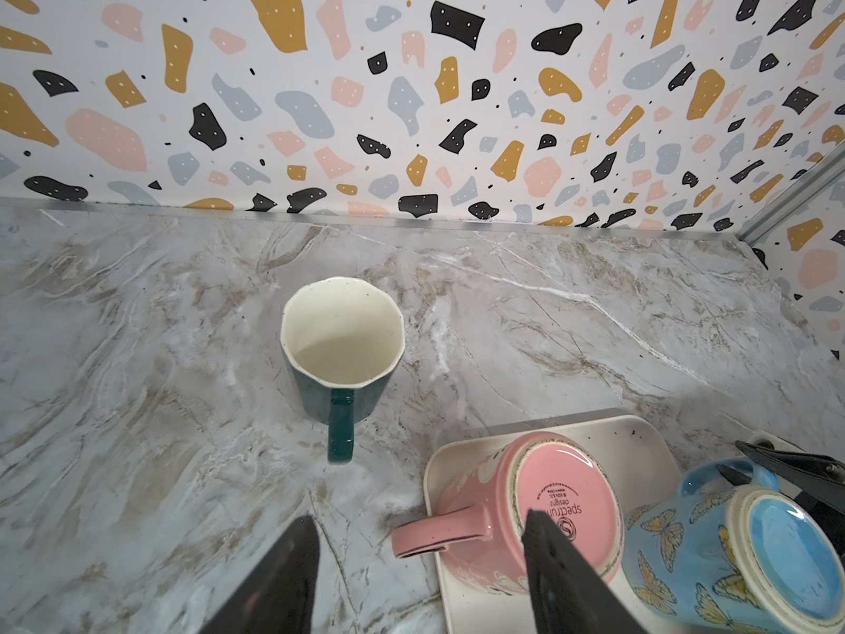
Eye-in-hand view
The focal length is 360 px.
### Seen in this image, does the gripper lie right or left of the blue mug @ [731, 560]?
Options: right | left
left

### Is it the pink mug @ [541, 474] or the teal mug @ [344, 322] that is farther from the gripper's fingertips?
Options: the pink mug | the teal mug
the teal mug

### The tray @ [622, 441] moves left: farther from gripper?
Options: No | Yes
No

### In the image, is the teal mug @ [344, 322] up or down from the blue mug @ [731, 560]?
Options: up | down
up

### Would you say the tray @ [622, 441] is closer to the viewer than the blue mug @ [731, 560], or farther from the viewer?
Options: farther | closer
farther

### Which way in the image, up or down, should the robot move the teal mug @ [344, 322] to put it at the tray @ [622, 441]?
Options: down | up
down

